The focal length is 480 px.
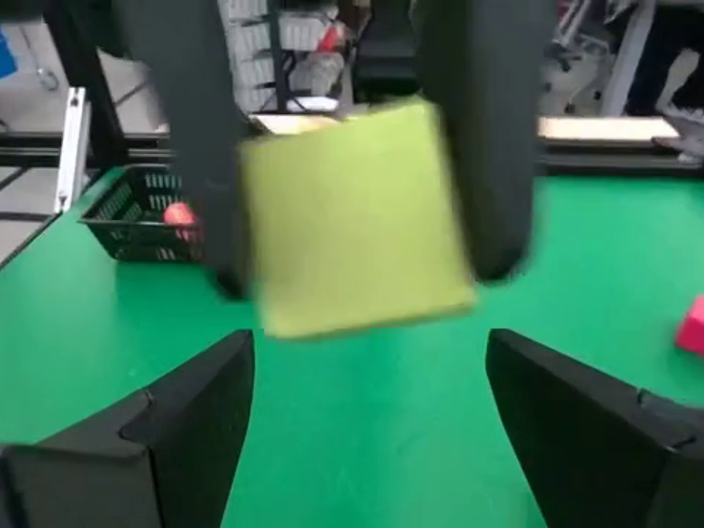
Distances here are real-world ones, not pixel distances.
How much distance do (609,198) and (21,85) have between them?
3.677 m

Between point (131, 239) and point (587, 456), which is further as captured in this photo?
point (131, 239)

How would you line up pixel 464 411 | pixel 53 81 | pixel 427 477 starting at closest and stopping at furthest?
pixel 427 477 < pixel 464 411 < pixel 53 81

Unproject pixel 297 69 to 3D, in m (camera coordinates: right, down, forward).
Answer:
(-0.310, -1.084, 2.643)

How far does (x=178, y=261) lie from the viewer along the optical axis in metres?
0.428

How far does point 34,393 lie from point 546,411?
13.80 inches

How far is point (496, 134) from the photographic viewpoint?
0.055 m

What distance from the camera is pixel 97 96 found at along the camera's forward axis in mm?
537

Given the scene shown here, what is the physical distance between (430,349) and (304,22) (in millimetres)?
2531

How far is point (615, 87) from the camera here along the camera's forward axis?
246.2 centimetres

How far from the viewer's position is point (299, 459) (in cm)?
28.1

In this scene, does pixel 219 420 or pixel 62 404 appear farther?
pixel 62 404

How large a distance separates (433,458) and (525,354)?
8.48 inches

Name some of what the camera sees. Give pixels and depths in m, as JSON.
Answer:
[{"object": "yellow-green block", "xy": [358, 220], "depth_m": 0.066}]

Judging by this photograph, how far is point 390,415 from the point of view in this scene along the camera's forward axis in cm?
30.7

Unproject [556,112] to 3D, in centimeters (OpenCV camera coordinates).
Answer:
(120.1, -89.4, 286.8)

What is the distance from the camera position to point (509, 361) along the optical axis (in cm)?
9.7

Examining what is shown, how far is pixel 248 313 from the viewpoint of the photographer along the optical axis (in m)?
0.381
